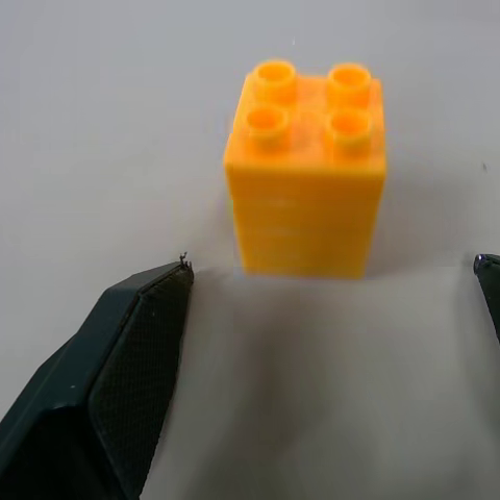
the orange-yellow cube actual length: 45 mm
the orange-yellow cube - width: 29 mm
the orange-yellow cube distance from lens: 75 mm
